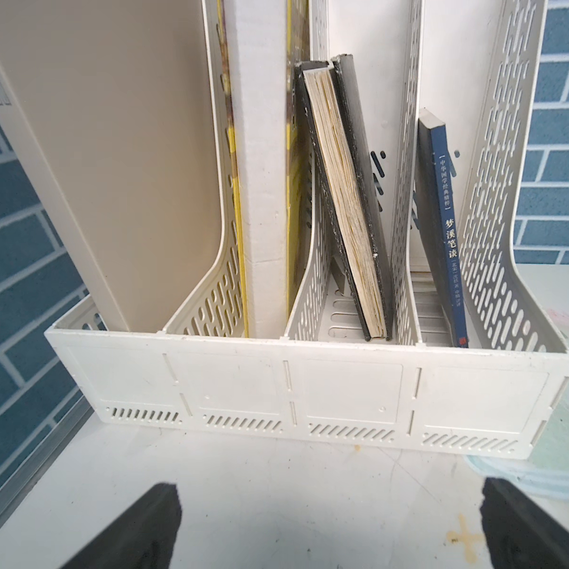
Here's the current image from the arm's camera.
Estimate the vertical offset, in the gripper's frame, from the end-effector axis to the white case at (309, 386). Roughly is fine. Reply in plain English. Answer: The gripper's vertical error to the white case at (309, 386), expressed in its own frame, is 2 inches down.
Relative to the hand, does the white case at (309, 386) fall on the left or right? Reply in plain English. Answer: Compared with the jaws, the white case at (309, 386) is off to the left.
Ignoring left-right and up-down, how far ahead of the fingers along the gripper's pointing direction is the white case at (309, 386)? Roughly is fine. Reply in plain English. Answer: The approach-axis offset between the TCP and the white case at (309, 386) is 4 inches.
